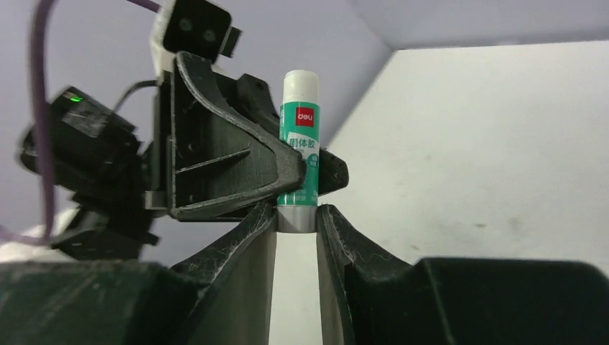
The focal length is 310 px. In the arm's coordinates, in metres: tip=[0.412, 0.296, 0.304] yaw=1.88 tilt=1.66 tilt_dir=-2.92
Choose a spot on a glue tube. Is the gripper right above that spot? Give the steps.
Glue tube: pixel (299, 118)
Spot straight below the gripper: (295, 210)
Offset right in the image: about 0.028 m
Offset up in the image: about 0.019 m
Image right, in the arm's axes = (cos(yaw), sin(yaw)) = (cos(1.88), sin(1.88)) = (-0.304, 0.953)
Image up, in the arm's axes = (-sin(yaw), cos(yaw)) = (-0.953, -0.304)
Move = offset right * image right + offset up * image up = 0.028 * (-0.304, 0.953) + 0.019 * (-0.953, -0.304) = (-0.027, 0.021) m
Target = tip + move = (0.412, 0.296) + (-0.027, 0.021) = (0.385, 0.317) m
Distance to move = sqrt((-0.027)^2 + 0.021^2) = 0.034 m
Lined up (within 0.02 m)? 0.034 >= 0.02, so no
